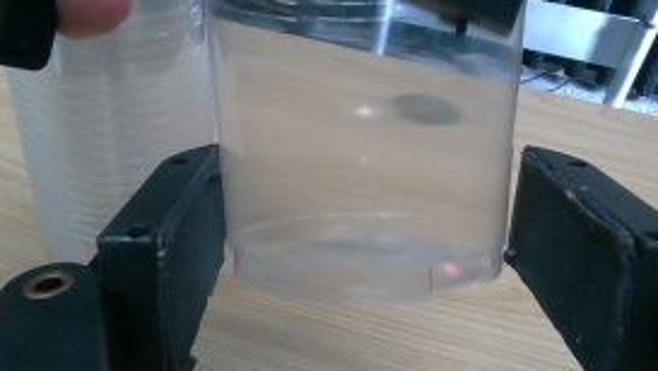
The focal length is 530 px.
Who is nearer to the camera, the spot at pixel column 312, row 225 or the spot at pixel column 8, row 193? Answer: the spot at pixel column 312, row 225
I'd like the distance from the camera to the spot at pixel column 235, row 311. Answer: 8.3 inches
Given 16 inches, is the spot at pixel column 394, row 319 nearer the camera than that? Answer: yes
Can you tell how far the spot at pixel column 256, row 6 is from the camera? Answer: 3.0 inches
please estimate depth for the spot at pixel column 331, row 107 Answer: 3.2 inches
